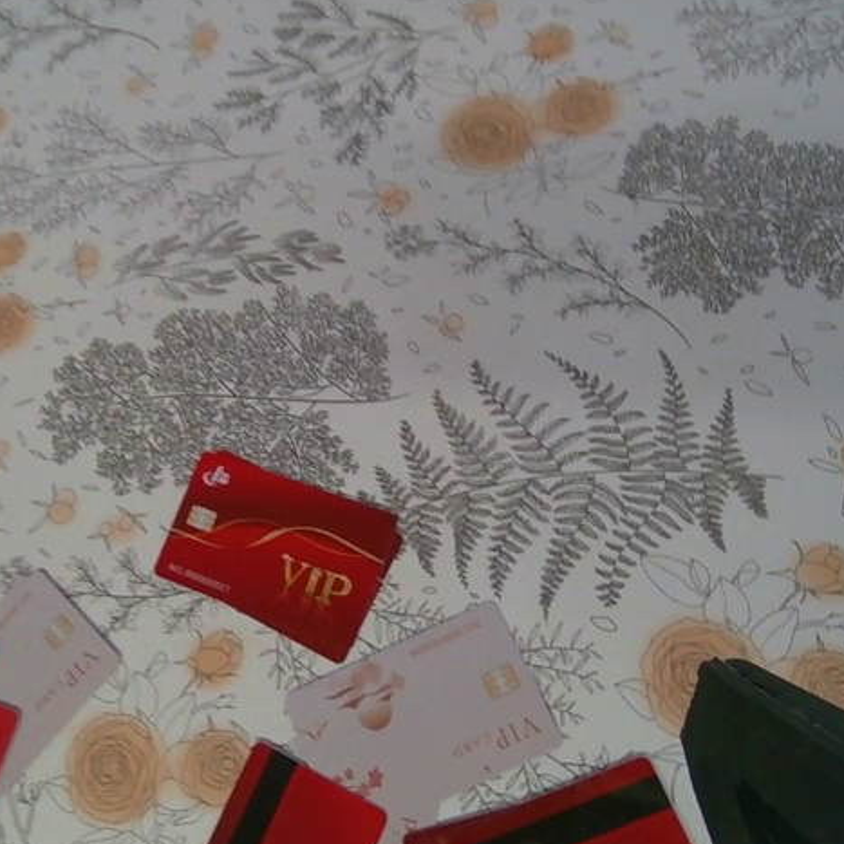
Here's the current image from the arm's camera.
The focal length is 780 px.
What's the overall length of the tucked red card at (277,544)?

8.6 cm

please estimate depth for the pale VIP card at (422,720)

27.6 cm

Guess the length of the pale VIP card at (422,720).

8.3 cm

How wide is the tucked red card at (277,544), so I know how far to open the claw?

5.4 cm

